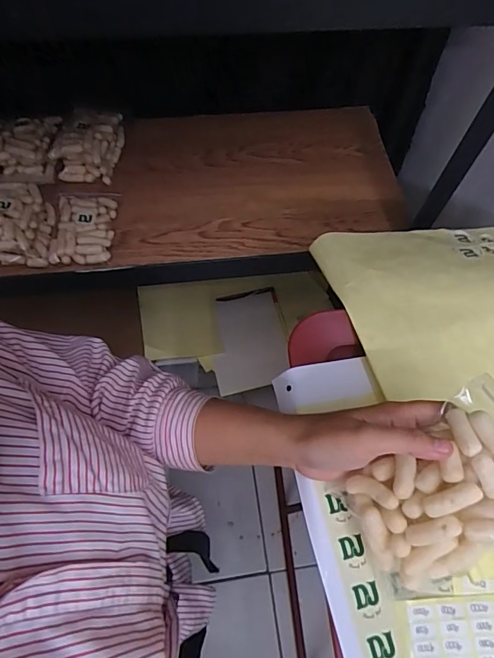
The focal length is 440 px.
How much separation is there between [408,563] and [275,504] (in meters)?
0.70

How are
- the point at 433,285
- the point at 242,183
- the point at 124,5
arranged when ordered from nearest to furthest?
the point at 124,5
the point at 433,285
the point at 242,183

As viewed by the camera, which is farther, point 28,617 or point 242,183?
point 242,183

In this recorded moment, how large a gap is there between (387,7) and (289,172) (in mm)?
385

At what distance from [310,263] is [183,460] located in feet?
1.32

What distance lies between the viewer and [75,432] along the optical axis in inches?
11.05

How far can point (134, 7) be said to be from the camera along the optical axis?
0.33 meters

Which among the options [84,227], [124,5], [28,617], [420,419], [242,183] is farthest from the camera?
[242,183]

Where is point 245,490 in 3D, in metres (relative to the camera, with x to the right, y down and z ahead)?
(-0.002, 0.348, 0.949)

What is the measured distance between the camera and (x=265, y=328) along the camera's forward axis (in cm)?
100.1

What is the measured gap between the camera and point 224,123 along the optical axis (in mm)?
765

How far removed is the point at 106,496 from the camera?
27.6 centimetres

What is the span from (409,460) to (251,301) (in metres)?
0.77

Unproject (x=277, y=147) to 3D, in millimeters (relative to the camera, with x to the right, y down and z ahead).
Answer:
(50, -302, 735)

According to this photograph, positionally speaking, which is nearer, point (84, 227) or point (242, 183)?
point (84, 227)

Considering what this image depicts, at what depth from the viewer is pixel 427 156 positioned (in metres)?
0.87

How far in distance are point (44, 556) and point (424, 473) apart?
0.22 metres

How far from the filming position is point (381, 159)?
0.75m

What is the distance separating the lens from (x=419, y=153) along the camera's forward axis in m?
0.87

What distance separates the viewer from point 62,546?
244 millimetres

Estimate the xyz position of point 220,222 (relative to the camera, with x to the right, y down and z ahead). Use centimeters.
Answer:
(-3.9, -16.0, 66.2)

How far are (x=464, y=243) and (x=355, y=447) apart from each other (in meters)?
0.31

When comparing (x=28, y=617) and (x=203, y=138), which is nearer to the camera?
(x=28, y=617)
